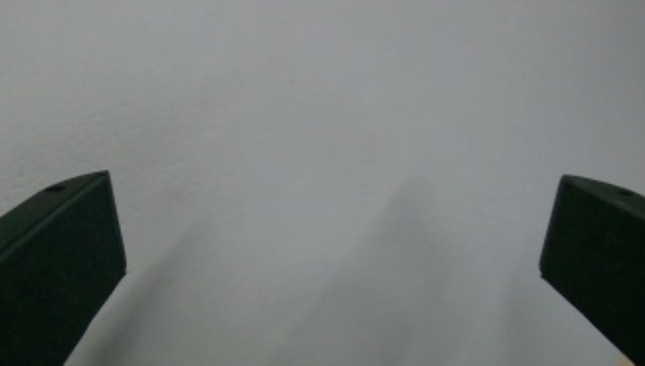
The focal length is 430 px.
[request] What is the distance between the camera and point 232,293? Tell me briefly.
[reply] Approximately 11.5 centimeters.
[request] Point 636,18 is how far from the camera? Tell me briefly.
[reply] 21.1 centimeters, roughly.
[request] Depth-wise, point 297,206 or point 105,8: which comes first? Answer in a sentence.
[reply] Point 297,206 is nearer.
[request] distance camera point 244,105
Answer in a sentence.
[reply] It's 14.6 centimeters away.
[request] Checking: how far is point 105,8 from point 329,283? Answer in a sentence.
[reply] I get 12.9 centimeters.
